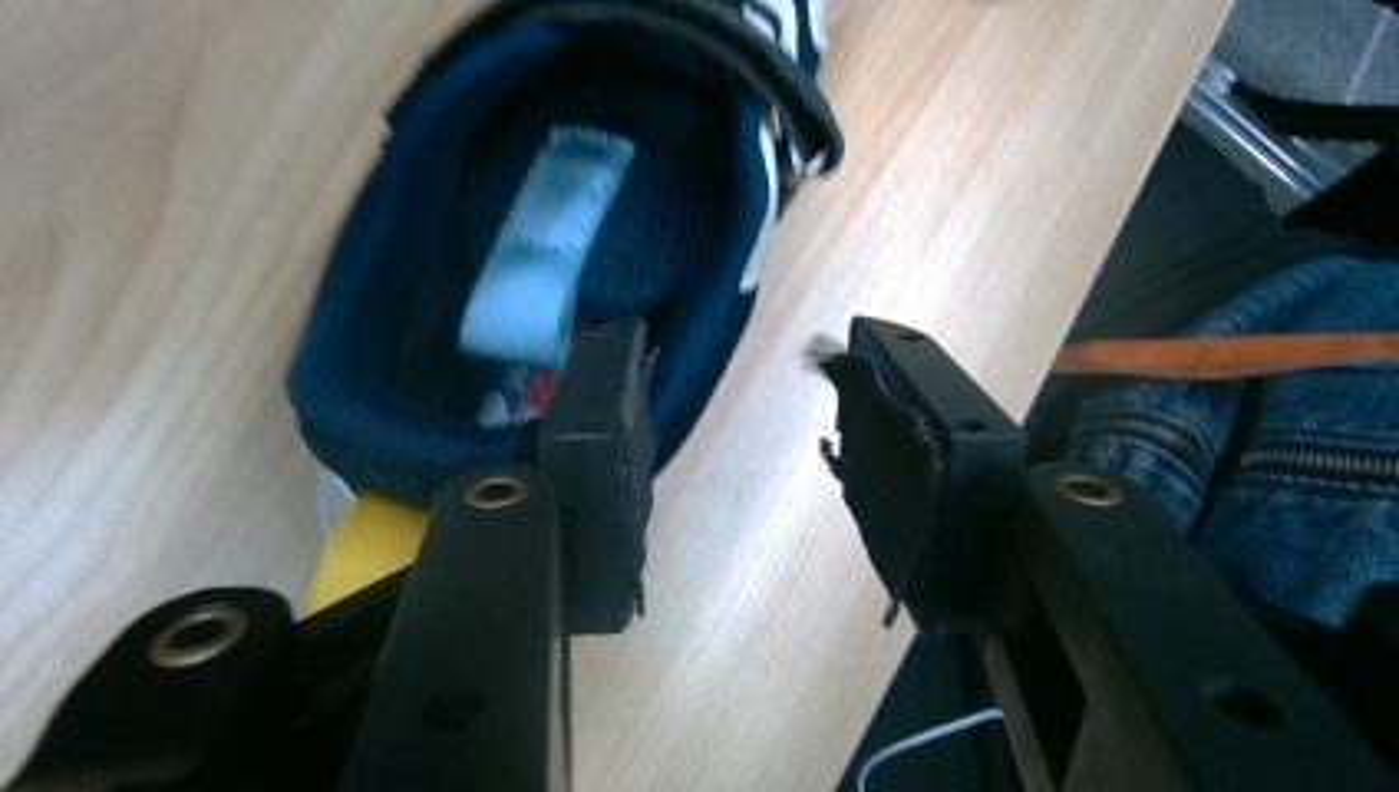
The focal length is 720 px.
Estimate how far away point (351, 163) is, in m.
0.20
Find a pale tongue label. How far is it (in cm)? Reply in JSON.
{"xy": [516, 318], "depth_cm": 13.8}
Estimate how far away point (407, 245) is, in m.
0.13
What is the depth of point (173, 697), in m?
0.05
